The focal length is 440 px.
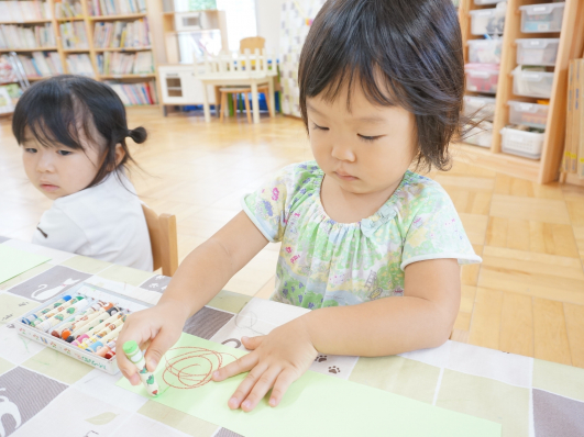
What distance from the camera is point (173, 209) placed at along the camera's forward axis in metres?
1.97

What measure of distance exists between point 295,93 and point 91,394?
12.4 feet

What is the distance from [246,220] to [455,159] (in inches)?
84.1

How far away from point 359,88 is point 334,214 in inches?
8.8

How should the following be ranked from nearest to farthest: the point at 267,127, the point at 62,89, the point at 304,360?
the point at 304,360, the point at 62,89, the point at 267,127

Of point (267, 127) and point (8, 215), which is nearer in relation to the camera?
point (8, 215)

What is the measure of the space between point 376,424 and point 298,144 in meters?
2.81

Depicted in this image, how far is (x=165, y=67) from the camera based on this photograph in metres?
4.33

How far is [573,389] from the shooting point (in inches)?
14.2

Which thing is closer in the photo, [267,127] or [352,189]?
[352,189]

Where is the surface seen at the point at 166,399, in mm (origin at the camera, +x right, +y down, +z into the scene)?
(-107, 155, 378)

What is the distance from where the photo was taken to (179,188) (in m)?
2.24

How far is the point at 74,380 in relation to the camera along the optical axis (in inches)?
15.6

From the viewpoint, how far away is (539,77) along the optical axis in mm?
2031

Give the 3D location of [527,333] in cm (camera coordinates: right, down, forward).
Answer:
(58, 28, 108)

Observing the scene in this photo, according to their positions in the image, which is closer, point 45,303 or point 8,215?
point 45,303

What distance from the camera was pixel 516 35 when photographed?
2153 mm

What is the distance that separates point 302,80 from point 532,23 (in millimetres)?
2043

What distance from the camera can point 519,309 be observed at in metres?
1.18

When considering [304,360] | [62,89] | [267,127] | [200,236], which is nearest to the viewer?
[304,360]

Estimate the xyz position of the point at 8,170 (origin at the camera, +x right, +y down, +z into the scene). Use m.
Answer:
(-1.71, -0.29, 2.69)

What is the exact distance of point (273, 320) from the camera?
48 centimetres

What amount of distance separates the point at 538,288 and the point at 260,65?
3.19 m
